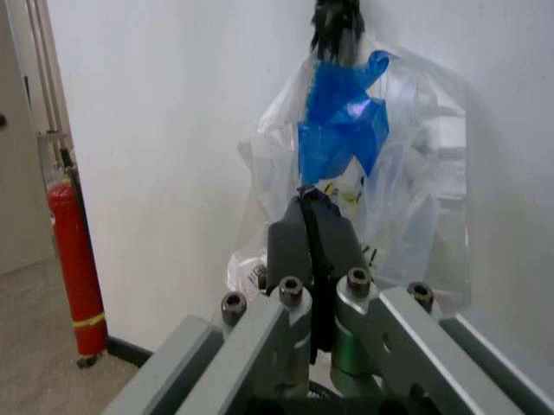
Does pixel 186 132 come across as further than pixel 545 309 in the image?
Yes

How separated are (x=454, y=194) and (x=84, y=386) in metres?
0.963

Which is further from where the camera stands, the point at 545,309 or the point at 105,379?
the point at 105,379

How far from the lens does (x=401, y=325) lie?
0.071 meters

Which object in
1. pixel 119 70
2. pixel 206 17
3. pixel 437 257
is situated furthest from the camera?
pixel 119 70

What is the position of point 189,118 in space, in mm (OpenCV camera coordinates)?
(-179, -146, 594)

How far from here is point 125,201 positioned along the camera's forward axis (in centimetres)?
74.3

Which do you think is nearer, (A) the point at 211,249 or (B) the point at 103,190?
(A) the point at 211,249

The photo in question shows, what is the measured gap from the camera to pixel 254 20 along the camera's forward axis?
49.1 cm

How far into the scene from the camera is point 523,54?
1.110ft

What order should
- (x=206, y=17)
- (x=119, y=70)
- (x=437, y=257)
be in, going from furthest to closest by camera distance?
(x=119, y=70) → (x=206, y=17) → (x=437, y=257)

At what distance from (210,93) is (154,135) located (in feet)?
0.597

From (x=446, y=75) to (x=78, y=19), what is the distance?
834 millimetres

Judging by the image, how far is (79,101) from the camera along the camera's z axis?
76.6 centimetres

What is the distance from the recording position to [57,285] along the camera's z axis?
1.469 meters

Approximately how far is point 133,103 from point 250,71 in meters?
0.330

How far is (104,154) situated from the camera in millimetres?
751

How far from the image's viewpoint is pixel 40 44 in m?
3.099

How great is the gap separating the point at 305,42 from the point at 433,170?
248 millimetres

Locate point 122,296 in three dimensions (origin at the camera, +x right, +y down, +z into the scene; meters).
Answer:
(-0.444, 0.190, 0.823)

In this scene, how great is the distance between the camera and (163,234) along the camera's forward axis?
2.269 ft

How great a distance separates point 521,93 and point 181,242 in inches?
25.12

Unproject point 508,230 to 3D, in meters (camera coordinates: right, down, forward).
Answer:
(0.314, 0.020, 0.372)
